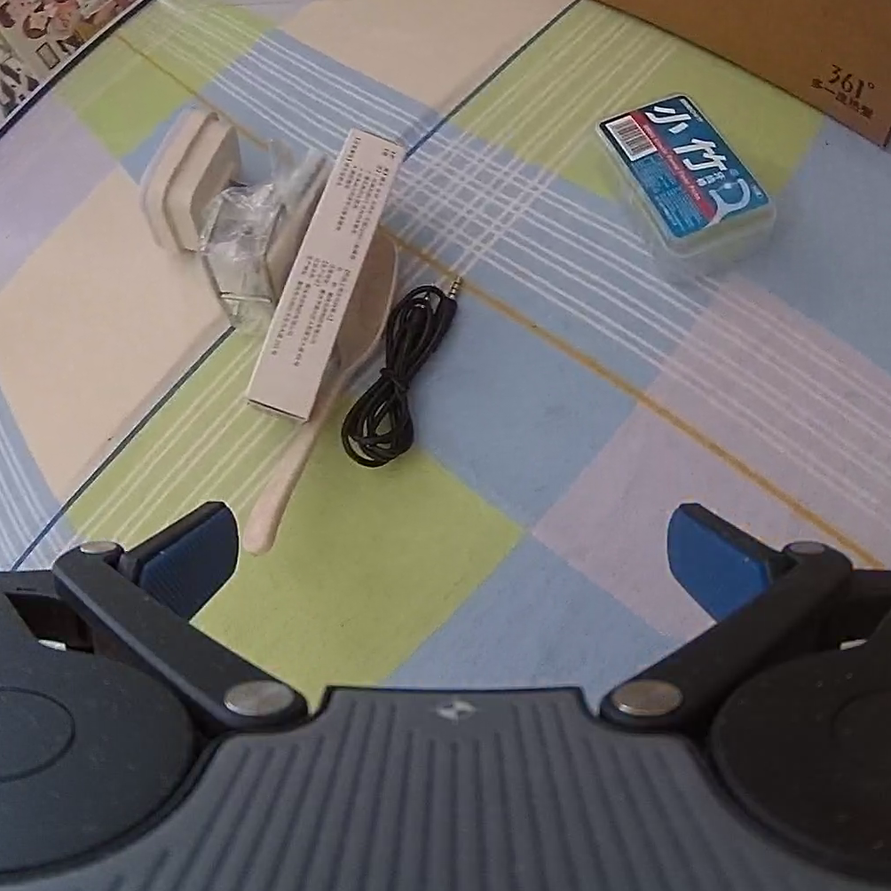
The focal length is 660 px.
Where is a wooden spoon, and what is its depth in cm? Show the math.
Pixel: (370, 302)
Edge pixels: (255, 554), (395, 248)
Size in the image = √((395 − 255)² + (554 − 248)²) = 337 px
True size ≈ 14.6 cm
Depth = focal length × true size / size in the image = 660 × 14.6 / 337 = 28.6 cm
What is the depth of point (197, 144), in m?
0.300
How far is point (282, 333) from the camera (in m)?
0.253
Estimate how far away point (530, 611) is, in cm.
23.0
